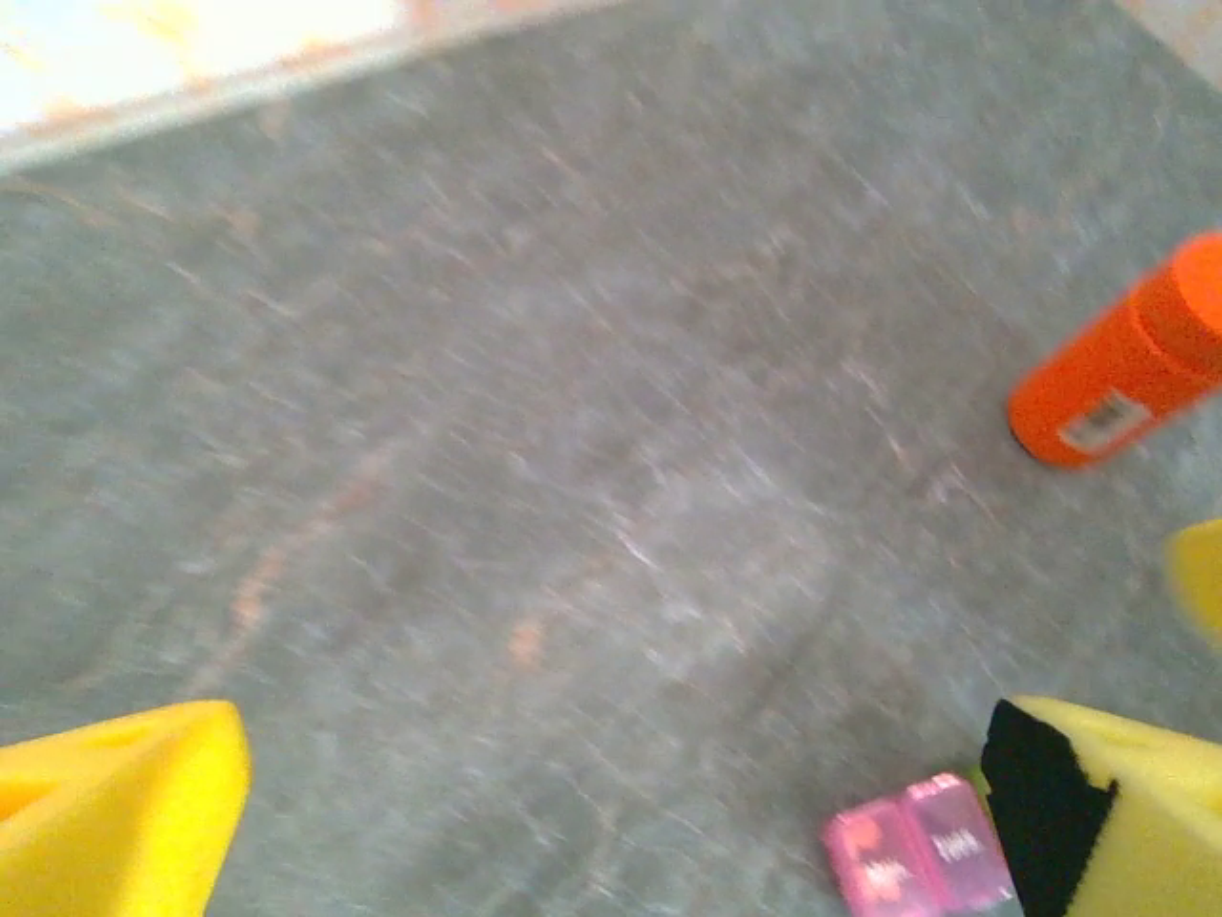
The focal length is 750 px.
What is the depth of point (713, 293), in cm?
38.7
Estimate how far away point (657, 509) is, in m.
0.34
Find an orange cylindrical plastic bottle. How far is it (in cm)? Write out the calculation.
Pixel: (1148, 358)
Endpoints: (1103, 315), (1179, 409)
Size in pixels = √((1179 - 1103)² + (409 - 315)²) = 121 px
Real size ≈ 4.7 cm
Distance = focal length · real size / size in pixels = 750 · 4.7 / 121 = 29.1 cm
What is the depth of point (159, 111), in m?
0.42
